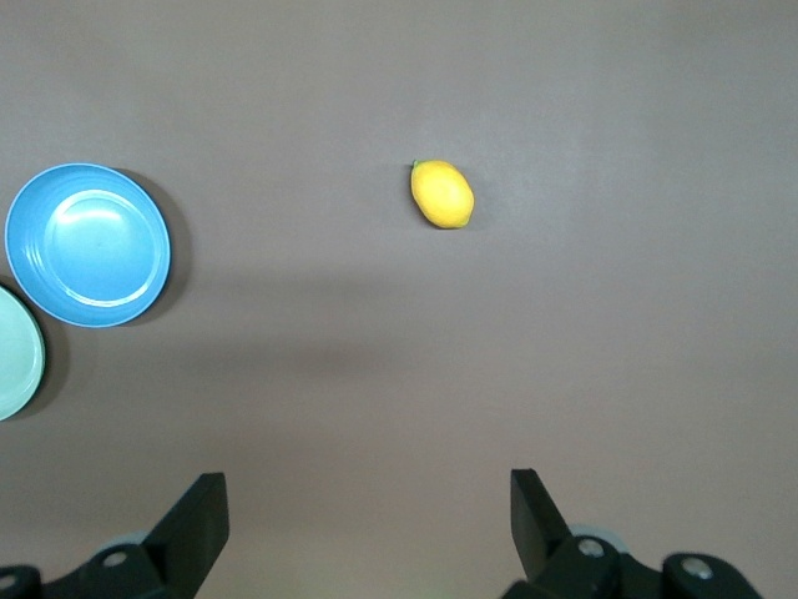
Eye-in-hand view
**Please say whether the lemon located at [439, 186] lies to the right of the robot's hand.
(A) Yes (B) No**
A

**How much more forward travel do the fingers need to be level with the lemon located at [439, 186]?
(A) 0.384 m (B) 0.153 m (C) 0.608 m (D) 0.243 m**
A

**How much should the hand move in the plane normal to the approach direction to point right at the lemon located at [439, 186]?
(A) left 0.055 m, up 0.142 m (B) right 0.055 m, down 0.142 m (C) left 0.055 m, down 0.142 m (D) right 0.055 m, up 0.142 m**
D

